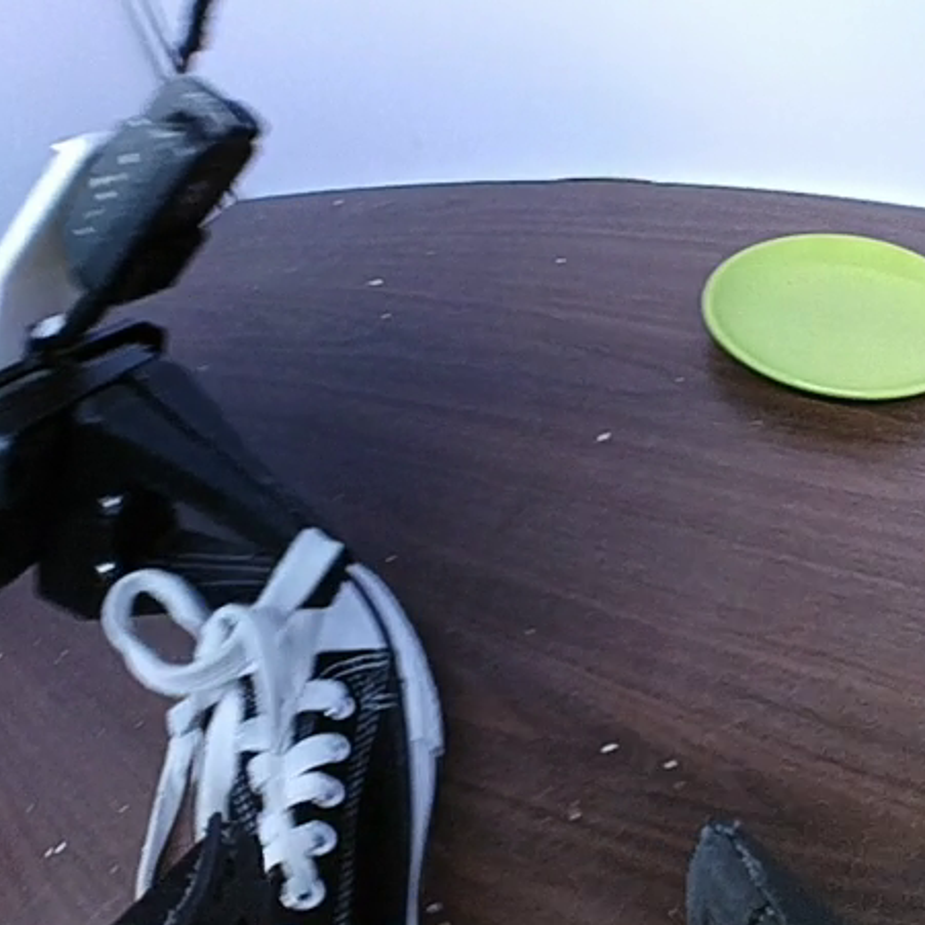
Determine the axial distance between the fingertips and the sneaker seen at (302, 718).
90 mm

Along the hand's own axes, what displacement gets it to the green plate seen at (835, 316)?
197 mm to the right, 39 mm up, 275 mm forward

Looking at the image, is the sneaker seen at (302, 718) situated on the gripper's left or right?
Left

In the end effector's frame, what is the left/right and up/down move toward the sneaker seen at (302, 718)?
49 mm to the left, 55 mm down

